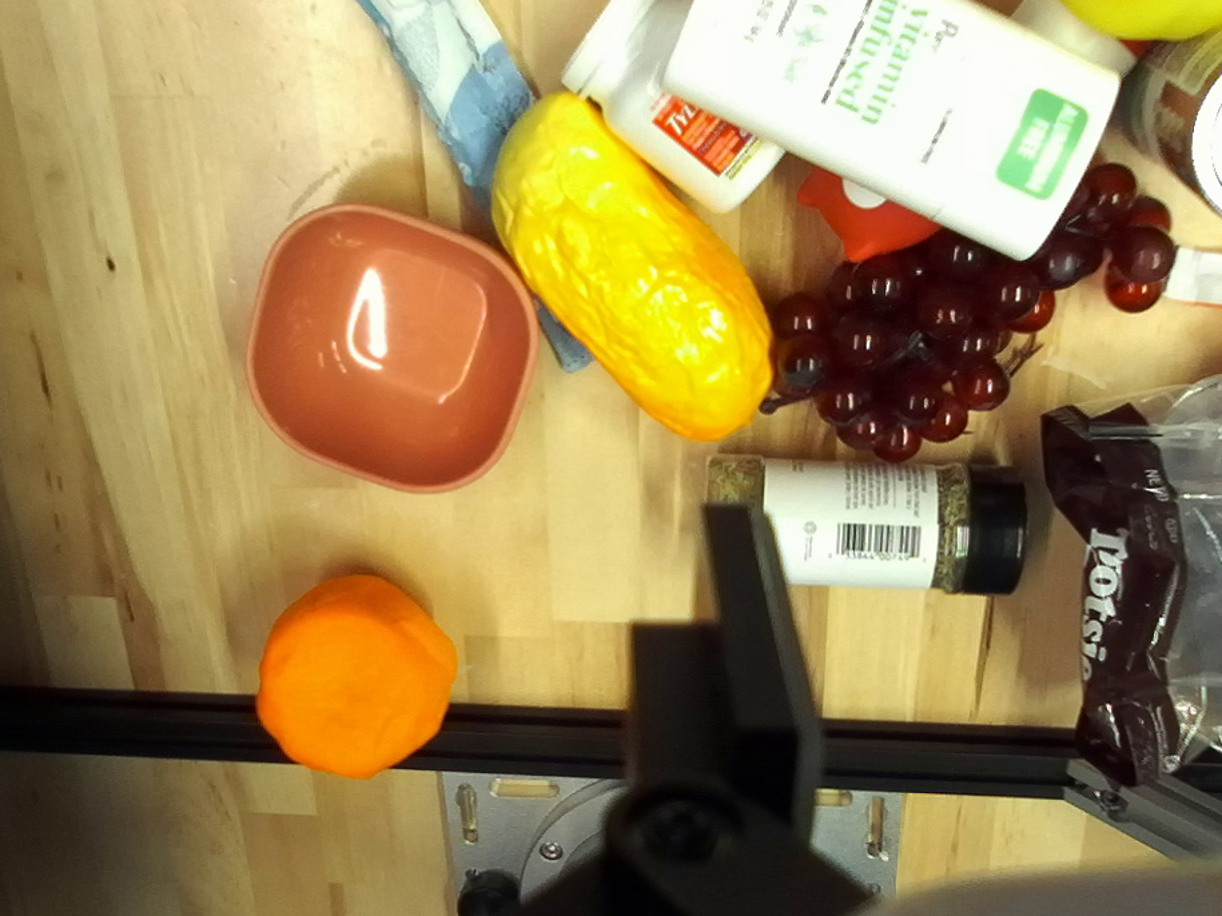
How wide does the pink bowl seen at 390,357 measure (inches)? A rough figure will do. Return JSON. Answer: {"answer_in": 4}
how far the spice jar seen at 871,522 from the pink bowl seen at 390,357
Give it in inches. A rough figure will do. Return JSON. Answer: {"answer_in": 7}
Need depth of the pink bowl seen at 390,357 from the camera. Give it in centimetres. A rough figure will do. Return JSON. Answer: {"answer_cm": 50}
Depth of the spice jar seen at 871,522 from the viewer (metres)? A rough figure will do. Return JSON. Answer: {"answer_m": 0.47}
